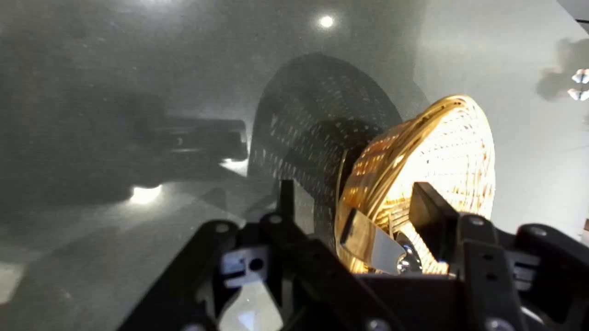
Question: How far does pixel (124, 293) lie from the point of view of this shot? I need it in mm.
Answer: 168 mm

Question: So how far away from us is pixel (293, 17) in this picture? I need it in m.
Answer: 0.198 m

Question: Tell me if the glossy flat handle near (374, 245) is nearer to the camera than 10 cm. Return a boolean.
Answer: false

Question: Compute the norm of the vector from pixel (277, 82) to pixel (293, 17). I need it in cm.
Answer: 3.9 cm

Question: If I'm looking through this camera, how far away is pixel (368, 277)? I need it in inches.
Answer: 3.8 in

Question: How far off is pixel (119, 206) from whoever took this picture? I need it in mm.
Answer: 157 mm

